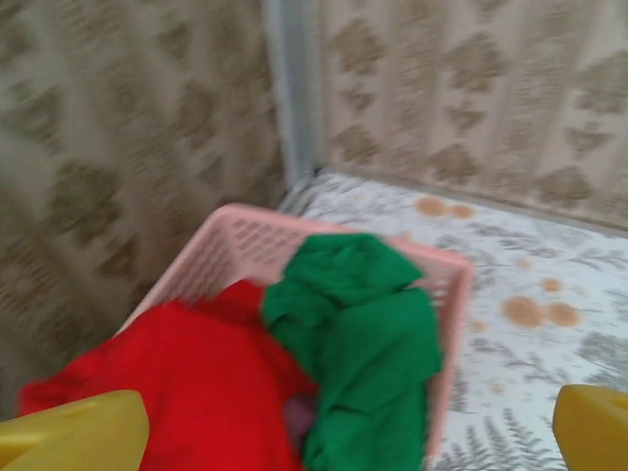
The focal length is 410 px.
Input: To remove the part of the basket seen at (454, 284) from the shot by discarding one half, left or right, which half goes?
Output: right
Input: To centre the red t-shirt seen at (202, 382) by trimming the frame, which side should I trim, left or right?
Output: right
